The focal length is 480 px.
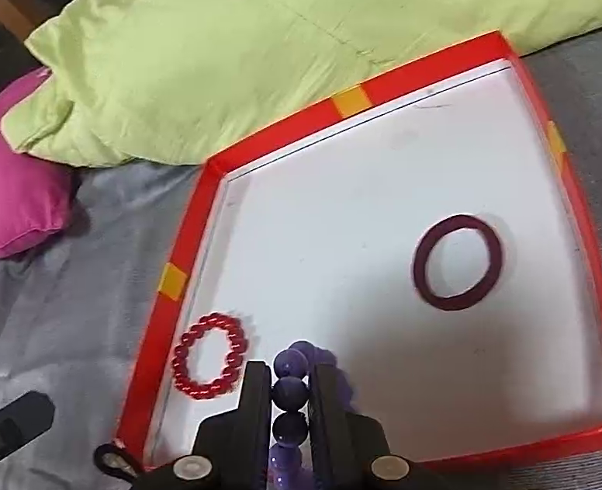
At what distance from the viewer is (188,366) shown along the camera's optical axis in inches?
11.97

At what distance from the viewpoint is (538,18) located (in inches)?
10.93

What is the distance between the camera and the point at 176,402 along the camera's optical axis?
290 mm

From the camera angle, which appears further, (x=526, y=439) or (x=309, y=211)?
(x=309, y=211)

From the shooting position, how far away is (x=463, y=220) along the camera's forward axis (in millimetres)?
234

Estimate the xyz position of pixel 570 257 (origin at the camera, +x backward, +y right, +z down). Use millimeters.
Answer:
(-193, 123, 5)

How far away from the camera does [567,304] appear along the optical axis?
18.1cm

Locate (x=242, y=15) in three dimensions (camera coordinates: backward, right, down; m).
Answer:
(-0.367, -0.048, -0.193)

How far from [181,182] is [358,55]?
0.788 ft

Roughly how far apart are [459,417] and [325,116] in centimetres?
25.4

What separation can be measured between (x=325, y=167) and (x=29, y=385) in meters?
0.373

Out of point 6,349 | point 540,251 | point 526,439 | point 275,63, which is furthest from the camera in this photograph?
point 6,349

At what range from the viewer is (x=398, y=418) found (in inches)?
7.75

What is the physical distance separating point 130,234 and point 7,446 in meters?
0.363

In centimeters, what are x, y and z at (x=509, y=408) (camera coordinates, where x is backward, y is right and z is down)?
(-17.1, 8.4, 6.5)

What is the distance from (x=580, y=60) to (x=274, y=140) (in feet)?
0.814

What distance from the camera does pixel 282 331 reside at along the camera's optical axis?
0.273m

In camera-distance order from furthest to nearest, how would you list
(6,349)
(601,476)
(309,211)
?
(6,349) → (309,211) → (601,476)

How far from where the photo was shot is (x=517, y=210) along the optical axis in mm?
227

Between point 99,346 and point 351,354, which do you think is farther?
point 99,346

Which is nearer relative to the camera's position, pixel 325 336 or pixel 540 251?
pixel 540 251

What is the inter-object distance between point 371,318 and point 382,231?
58 mm

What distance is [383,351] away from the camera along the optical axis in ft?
0.735
